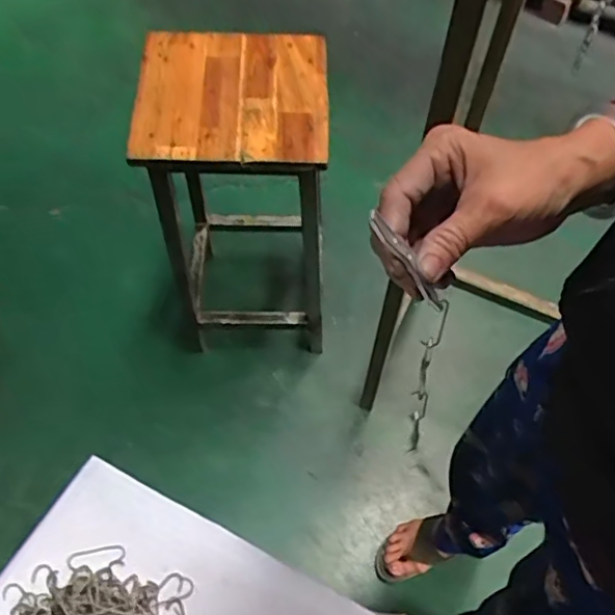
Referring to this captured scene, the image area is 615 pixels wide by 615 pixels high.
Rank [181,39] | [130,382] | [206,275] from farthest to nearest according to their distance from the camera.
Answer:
[206,275] > [130,382] > [181,39]

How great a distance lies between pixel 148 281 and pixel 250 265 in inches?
10.14

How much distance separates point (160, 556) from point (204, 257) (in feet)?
3.383

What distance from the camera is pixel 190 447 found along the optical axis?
1248 millimetres

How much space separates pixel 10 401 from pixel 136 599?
1.056 metres

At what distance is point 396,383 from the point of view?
1.400 meters

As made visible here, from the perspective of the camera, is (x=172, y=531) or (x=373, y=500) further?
(x=373, y=500)

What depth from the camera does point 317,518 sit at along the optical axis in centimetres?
124.8

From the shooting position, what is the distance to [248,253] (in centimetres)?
150.8

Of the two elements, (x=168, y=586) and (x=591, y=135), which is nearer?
(x=591, y=135)

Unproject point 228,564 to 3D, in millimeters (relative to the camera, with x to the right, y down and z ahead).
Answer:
(-63, 203, 482)

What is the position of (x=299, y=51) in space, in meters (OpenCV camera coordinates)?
(-0.012, -0.440, 1.092)

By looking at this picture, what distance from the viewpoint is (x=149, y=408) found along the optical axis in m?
1.287

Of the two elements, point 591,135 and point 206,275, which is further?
point 206,275

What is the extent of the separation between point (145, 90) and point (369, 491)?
874 mm

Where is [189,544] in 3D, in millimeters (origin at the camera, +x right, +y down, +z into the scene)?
(-93, 188, 484)

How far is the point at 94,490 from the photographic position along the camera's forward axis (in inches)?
19.90

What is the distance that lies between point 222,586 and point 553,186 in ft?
1.225

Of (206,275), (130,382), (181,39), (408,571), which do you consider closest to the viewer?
(181,39)

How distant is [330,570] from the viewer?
1.169 m

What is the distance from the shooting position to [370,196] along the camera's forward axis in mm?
1650

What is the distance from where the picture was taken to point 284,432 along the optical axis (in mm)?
1332

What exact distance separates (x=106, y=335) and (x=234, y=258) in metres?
0.348
